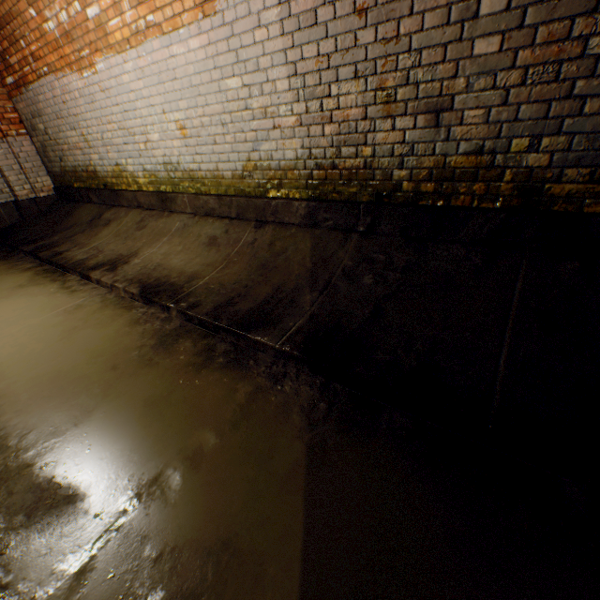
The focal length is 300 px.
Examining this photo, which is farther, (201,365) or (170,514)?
(201,365)

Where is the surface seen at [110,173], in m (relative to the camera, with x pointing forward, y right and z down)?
(4.98, -3.15, -2.09)

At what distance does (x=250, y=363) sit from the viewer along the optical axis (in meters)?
2.10

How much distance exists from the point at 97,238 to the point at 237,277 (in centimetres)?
304

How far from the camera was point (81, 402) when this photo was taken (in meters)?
1.95

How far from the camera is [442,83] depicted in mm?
2020

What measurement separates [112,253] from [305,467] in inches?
151

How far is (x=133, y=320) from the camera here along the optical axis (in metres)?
2.77

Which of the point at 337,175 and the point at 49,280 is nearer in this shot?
the point at 337,175

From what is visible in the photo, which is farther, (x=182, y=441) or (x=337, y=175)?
(x=337, y=175)

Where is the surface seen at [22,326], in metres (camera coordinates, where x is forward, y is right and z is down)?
(2.88, -2.67, 0.26)

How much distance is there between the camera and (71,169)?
5672mm

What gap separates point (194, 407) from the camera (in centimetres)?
182

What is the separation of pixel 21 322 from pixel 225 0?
3.50 m

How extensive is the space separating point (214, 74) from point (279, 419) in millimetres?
3249

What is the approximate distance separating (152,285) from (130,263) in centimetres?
82

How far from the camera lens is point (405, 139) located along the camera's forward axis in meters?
2.30

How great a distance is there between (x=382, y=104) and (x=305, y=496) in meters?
2.61

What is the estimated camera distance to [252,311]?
95.2 inches

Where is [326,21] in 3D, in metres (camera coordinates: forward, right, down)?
(2.21, 0.20, -2.06)

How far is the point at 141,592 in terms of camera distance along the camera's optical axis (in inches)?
43.6

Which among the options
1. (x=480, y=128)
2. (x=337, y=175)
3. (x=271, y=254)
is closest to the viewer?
(x=480, y=128)

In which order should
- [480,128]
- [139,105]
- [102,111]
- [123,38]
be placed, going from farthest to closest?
[102,111] → [139,105] → [123,38] → [480,128]
